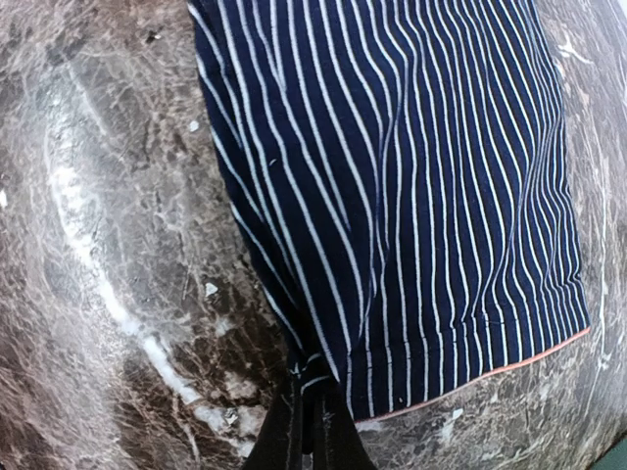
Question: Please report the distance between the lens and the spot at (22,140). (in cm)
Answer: The scene depth at the spot at (22,140) is 7.3cm.

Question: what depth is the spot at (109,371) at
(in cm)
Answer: Seen from the camera, the spot at (109,371) lies at a depth of 8.1cm.

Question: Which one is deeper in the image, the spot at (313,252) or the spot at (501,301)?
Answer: Of the two, the spot at (501,301) and the spot at (313,252), the farther is the spot at (501,301).

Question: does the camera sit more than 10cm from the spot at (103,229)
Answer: No.

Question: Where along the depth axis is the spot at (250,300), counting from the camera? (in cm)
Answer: The distance between the lens and the spot at (250,300) is 9.5cm.

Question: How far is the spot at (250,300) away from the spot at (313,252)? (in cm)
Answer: distance from the spot at (250,300) to the spot at (313,252) is roughly 2.4cm

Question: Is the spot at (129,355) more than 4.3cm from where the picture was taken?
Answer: Yes.

